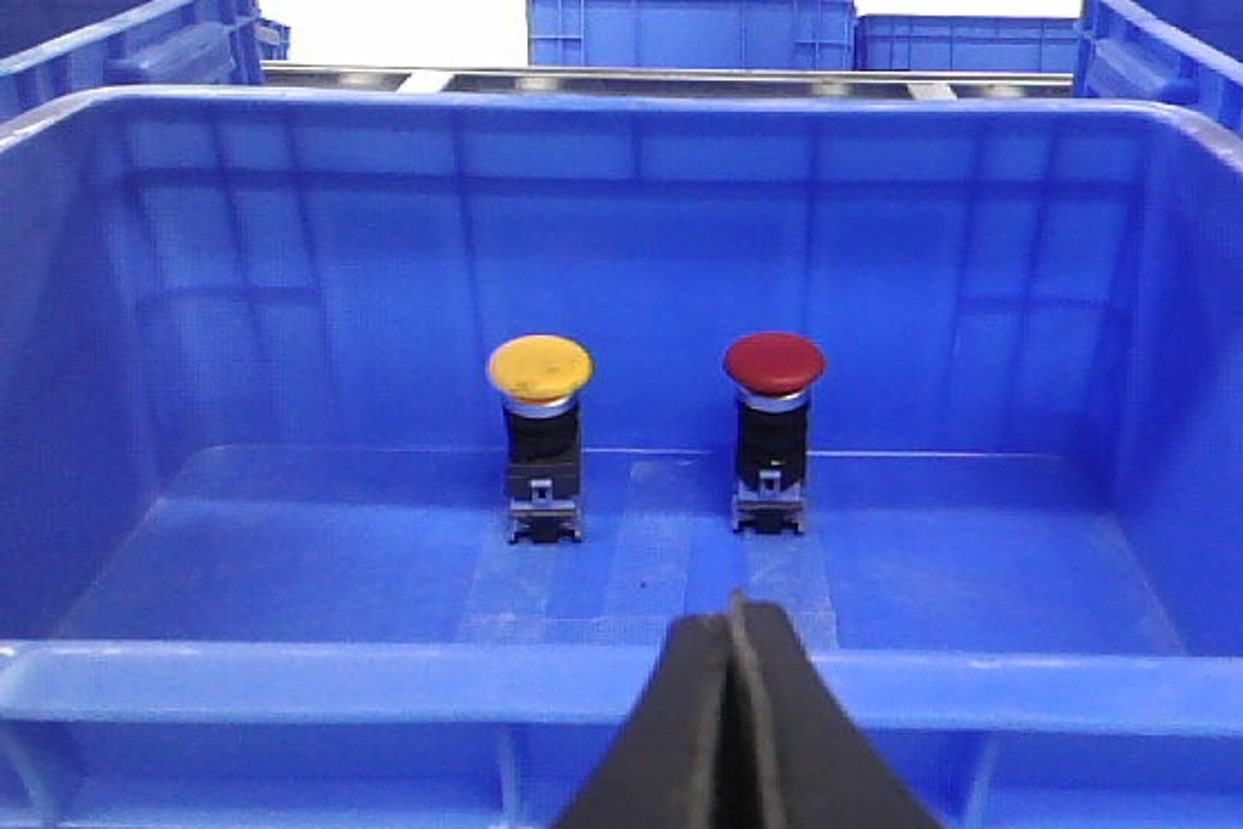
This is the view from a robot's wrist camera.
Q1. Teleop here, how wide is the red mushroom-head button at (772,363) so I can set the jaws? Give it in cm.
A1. 3.7cm

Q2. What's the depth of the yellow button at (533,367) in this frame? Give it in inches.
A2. 15.7in

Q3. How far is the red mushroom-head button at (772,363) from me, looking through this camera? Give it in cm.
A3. 40.7cm

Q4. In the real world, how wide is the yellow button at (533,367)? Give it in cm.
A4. 3.7cm

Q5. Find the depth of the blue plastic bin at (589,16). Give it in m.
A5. 1.244m

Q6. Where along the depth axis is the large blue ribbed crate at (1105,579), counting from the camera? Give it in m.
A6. 0.411m

